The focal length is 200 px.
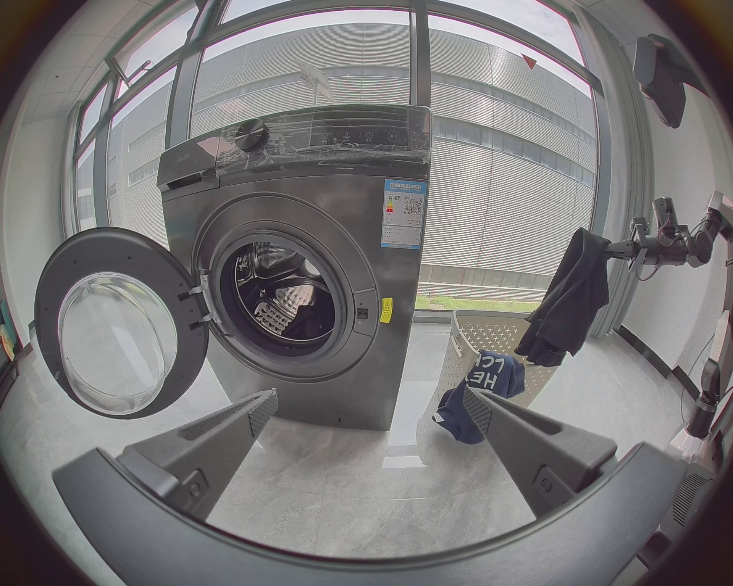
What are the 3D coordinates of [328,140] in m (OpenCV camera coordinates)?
(-0.057, -0.232, 0.253)

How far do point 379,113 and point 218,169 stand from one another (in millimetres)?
295

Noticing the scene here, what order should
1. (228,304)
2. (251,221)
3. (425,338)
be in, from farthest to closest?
(425,338) → (228,304) → (251,221)

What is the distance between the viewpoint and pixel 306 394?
1.664 ft

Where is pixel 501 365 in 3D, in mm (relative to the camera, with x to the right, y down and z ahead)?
(334, 179, 412)

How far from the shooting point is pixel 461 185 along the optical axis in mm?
945

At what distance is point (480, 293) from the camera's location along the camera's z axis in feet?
3.954

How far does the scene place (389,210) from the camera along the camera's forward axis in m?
0.300

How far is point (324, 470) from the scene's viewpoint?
0.451 meters

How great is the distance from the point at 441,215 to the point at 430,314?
59.9 centimetres

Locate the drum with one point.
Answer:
(278,300)

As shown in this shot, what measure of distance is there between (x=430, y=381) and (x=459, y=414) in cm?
31.4

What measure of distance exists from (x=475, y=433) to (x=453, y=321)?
0.348 m

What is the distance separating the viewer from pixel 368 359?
43.3cm

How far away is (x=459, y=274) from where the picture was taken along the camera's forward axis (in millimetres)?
1163

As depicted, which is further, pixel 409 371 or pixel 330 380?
pixel 409 371

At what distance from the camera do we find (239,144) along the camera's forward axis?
0.247 m

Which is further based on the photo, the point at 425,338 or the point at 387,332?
the point at 425,338
